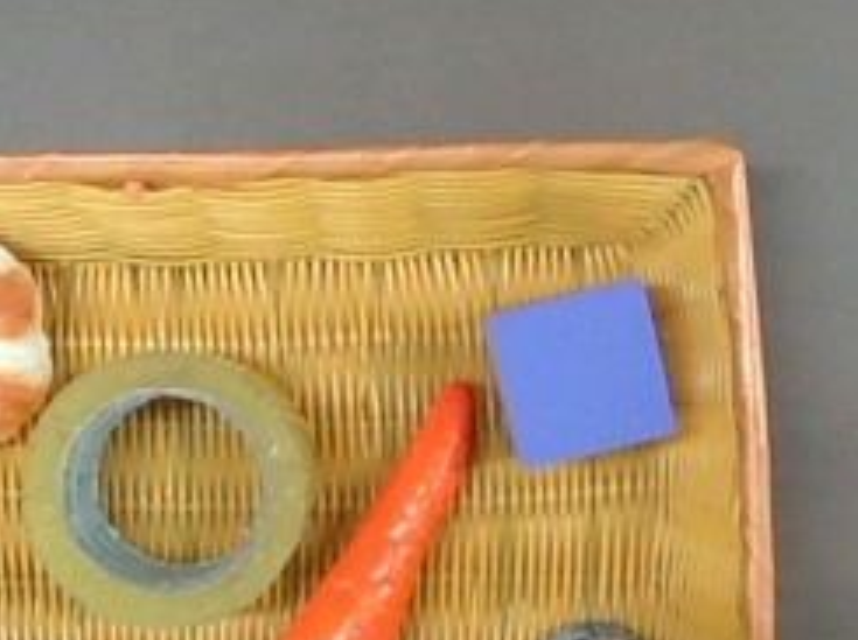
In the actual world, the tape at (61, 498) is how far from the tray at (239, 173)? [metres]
0.147m
